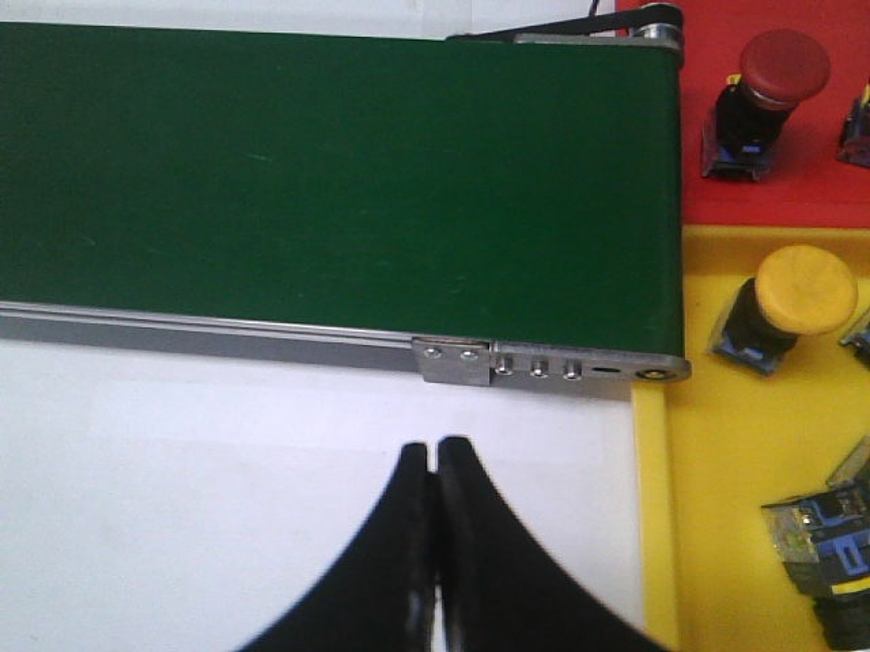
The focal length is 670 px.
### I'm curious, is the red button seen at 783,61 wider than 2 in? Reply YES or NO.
NO

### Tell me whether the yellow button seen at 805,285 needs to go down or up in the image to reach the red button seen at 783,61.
up

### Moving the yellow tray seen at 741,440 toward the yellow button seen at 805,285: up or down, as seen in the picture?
up

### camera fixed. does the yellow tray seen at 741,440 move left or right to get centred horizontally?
left

